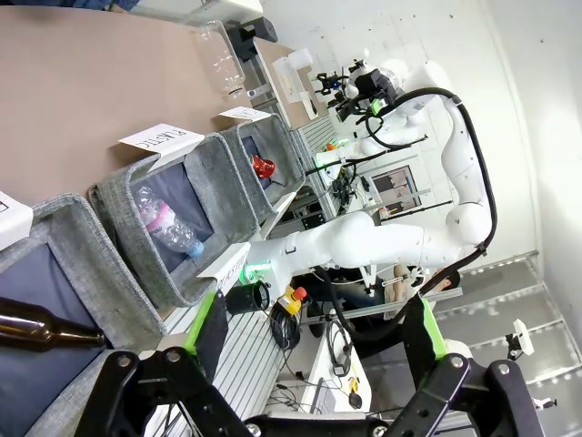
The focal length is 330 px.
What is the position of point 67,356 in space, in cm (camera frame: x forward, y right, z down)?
(32.9, -28.5, 16.9)

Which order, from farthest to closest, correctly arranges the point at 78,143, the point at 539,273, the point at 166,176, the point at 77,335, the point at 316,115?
the point at 539,273 > the point at 316,115 > the point at 166,176 > the point at 78,143 > the point at 77,335

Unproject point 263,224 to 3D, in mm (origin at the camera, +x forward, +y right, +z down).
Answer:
(791, -66, 2)

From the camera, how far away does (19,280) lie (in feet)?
0.987

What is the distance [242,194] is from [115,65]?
1.219 ft

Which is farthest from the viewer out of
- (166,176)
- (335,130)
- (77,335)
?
(335,130)

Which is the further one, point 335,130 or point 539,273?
point 539,273

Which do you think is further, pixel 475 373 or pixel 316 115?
pixel 316 115

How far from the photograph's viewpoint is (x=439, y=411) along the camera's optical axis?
7.2 cm

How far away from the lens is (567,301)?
2.535 metres

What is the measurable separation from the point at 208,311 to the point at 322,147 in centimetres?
222.8

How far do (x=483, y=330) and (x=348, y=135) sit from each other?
2506 mm

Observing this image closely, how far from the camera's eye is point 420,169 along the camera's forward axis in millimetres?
3329

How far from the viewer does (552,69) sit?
186.8 cm

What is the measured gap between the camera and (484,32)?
2.580 m

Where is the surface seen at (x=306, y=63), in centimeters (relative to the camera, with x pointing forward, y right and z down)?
(203.1, 10.1, -107.0)

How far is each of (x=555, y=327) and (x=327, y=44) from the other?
3886mm

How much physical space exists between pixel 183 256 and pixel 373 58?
3222mm

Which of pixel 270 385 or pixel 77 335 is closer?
pixel 77 335

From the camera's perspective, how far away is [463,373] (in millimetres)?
85

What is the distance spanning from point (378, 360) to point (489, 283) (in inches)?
66.33

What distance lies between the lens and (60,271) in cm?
35.6

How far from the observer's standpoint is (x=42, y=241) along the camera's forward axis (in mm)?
340
